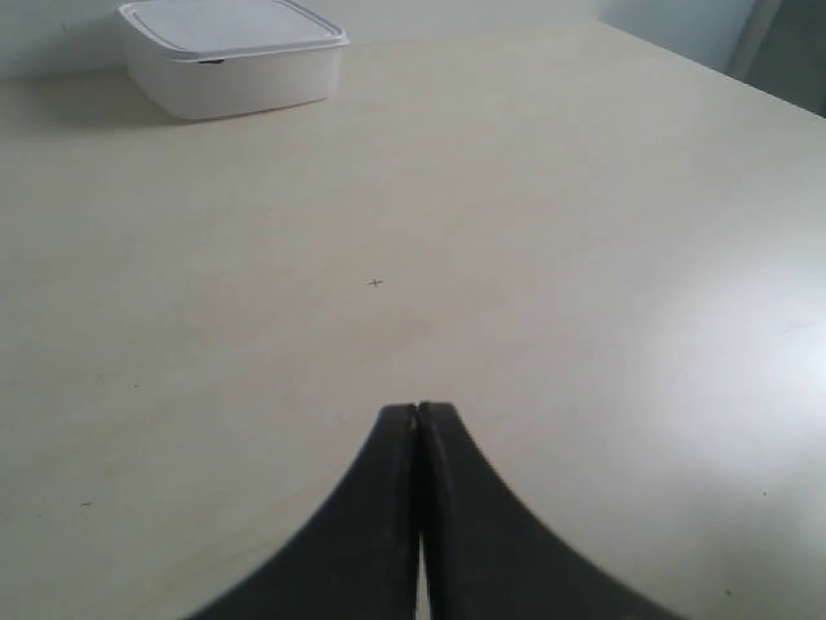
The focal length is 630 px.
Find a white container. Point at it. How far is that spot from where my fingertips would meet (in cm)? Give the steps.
Where the fingertips would meet: at (419, 450), depth ≈ 12.0 cm
White container: at (232, 54), depth ≈ 53.7 cm
Forward = object depth - fingertip depth = 53.7 - 12.0 = 41.7 cm
Right of the fingertips ≈ -15.1 cm
Down from the fingertips ≈ -22.1 cm
Total distance = √(forward² + right² + down²) = √(41.7² + (-15.1)² + (-22.1)²) = 49.6 cm
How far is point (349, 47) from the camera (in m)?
0.76
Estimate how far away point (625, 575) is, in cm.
28.8
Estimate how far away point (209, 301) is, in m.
0.38
